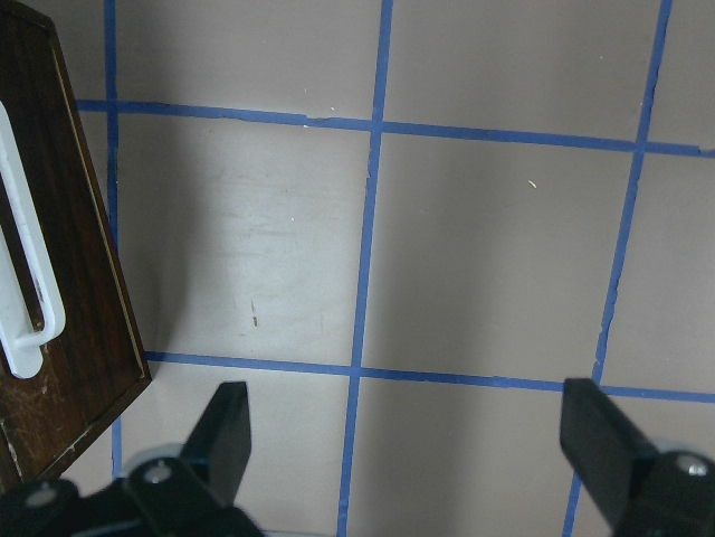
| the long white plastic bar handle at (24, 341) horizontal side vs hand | left |
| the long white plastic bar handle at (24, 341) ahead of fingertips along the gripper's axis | 16.3 cm |
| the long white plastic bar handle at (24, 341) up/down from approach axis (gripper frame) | down 4.5 cm |
